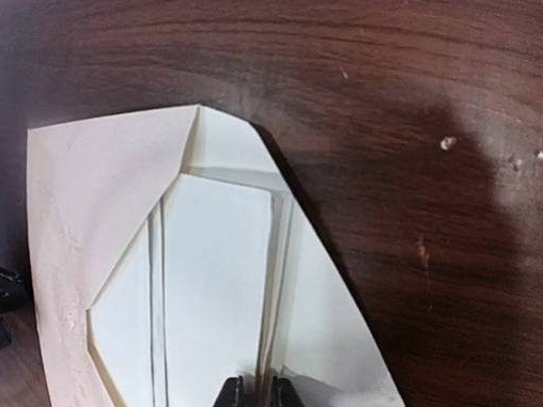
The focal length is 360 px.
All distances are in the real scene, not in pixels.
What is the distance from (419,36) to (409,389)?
8.6 cm

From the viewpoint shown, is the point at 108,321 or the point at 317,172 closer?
the point at 317,172

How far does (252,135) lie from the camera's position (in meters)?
0.094

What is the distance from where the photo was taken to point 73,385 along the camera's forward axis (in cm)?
14.7

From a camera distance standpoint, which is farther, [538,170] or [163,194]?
[163,194]

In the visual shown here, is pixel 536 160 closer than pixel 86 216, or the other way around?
pixel 536 160

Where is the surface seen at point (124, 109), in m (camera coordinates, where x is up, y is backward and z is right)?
(0.033, -0.118, -0.052)

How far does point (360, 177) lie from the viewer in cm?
8.4

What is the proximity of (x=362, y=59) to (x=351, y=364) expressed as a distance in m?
0.076

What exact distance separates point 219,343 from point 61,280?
0.089 m

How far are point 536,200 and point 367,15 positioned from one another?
0.059 metres

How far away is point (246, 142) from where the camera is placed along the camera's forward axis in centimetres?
9.5

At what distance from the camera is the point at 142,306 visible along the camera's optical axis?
0.116 metres

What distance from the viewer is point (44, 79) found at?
0.478 feet

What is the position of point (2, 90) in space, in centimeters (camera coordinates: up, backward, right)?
(7.0, -17.2, -16.4)

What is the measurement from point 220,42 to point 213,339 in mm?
88

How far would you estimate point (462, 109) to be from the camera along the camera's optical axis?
0.236 ft

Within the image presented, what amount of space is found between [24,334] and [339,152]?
8.18 inches

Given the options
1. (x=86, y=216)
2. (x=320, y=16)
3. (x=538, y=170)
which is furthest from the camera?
(x=86, y=216)

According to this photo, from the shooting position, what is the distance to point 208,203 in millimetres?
100

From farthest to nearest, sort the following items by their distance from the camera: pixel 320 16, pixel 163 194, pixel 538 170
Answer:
pixel 163 194, pixel 320 16, pixel 538 170

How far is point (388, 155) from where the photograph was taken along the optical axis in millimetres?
80

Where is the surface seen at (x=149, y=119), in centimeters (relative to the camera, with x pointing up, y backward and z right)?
(2.8, -11.1, -4.0)
